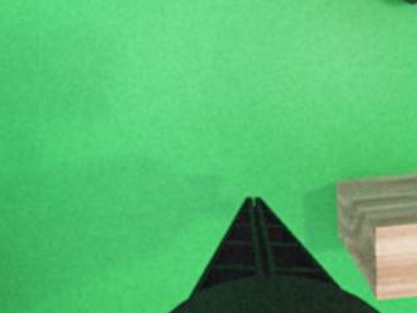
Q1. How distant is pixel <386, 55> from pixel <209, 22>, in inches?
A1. 4.5 in

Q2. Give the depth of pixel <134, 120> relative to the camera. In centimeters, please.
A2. 21.5 cm

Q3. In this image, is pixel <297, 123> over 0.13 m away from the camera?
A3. yep

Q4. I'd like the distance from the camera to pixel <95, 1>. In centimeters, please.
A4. 19.5 cm

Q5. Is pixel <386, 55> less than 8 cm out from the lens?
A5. nope

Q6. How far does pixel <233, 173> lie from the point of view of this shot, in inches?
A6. 8.7 in

